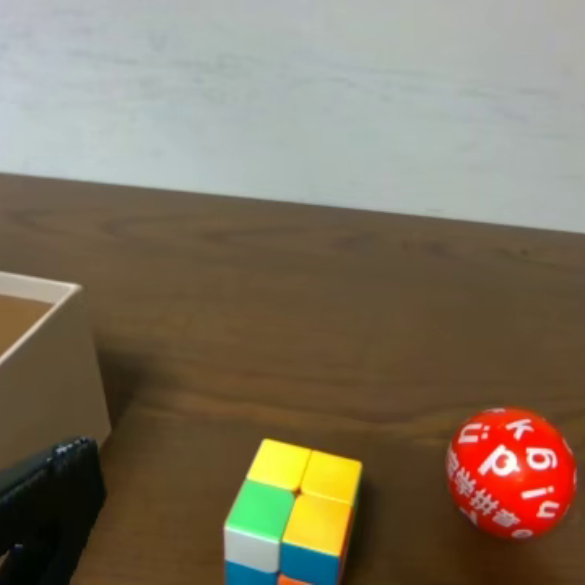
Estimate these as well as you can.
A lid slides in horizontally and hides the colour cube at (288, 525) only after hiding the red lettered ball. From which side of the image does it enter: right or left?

Right.

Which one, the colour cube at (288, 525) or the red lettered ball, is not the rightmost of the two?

The colour cube.

